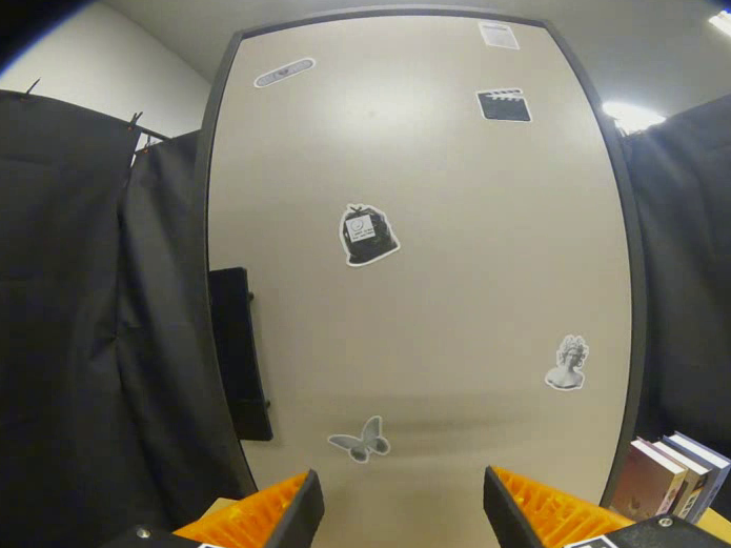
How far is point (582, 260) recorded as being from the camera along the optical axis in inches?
9.46

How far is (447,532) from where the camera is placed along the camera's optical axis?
23.3cm

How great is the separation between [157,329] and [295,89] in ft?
3.47

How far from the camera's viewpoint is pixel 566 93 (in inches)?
9.80

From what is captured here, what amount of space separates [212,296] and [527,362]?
254 mm

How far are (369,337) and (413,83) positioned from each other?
0.26 meters

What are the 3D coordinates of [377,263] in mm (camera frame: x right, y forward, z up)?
(8, 257, 9)

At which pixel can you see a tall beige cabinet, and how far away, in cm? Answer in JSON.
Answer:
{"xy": [418, 303], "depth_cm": 25.3}

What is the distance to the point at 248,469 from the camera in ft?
0.81

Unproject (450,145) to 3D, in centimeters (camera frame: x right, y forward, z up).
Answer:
(6.5, 25.7, 12.2)

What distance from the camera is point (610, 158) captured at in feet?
0.79

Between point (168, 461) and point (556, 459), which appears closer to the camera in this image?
point (556, 459)

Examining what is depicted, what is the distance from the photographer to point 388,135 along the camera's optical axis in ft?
0.86

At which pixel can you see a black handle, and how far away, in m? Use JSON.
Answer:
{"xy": [241, 353], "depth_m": 0.248}

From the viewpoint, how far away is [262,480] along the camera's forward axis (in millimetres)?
249

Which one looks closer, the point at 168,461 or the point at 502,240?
the point at 502,240

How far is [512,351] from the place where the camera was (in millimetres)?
241

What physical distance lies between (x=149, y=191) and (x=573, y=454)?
154.8 centimetres
